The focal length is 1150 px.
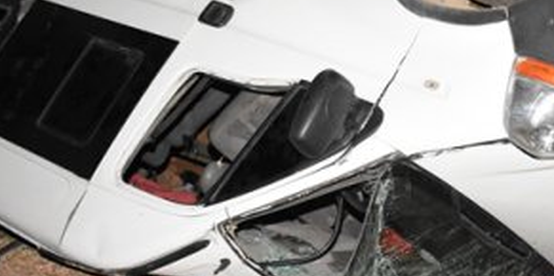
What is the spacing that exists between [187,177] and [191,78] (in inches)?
69.9

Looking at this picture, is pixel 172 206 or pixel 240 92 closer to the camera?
pixel 172 206

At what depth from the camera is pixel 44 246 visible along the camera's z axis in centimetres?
531

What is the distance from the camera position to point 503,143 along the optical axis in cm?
433

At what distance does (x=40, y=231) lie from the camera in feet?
17.3

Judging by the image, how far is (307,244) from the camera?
5579 millimetres

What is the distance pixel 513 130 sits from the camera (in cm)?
428

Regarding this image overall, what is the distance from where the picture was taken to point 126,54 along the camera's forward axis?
5206mm

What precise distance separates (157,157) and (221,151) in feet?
1.78

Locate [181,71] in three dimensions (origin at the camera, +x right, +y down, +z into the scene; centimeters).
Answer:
(-40, -29, 498)

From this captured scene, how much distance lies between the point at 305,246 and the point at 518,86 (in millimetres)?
1645

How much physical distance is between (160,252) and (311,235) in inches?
41.2

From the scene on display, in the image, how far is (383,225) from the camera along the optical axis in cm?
472

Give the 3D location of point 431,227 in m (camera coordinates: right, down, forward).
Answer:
(0.64, 0.37, 4.71)

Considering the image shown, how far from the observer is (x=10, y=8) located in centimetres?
581

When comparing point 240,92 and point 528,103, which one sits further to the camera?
point 240,92

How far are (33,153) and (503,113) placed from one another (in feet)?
7.36

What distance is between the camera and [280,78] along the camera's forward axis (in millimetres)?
4778

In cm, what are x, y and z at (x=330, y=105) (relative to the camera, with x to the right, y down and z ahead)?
(21, -13, 453)

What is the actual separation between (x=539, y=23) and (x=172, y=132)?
7.95 ft

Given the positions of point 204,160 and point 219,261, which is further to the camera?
point 204,160
